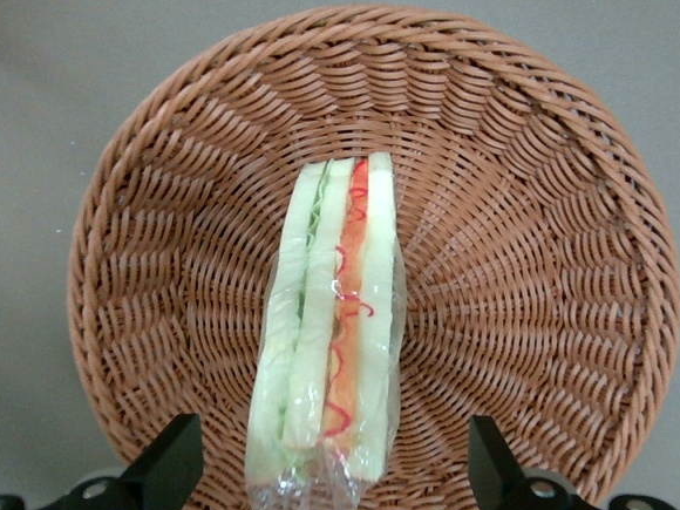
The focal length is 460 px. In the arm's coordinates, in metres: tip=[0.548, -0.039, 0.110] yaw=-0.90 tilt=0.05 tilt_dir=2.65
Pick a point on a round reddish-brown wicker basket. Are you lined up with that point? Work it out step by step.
Round reddish-brown wicker basket: pixel (545, 271)
Going straight down, the gripper lands at: (338, 422)
Offset right in the picture ~ 0.105 m
Offset up in the picture ~ 0.037 m
Picture right, in the arm's axes = (cos(yaw), sin(yaw)) = (cos(-0.90), sin(-0.90)) = (0.622, -0.783)
Picture up, in the arm's axes = (-sin(yaw), cos(yaw)) = (0.783, 0.622)
Move = offset right * picture right + offset up * picture up = 0.105 * (0.622, -0.783) + 0.037 * (0.783, 0.622) = (0.094, -0.059) m
Target = tip + move = (0.548, -0.039) + (0.094, -0.059) = (0.642, -0.098) m
Length of the move = sqrt(0.094**2 + (-0.059)**2) = 0.111 m
Lined up (within 0.02 m)? 0.111 >= 0.02, so no
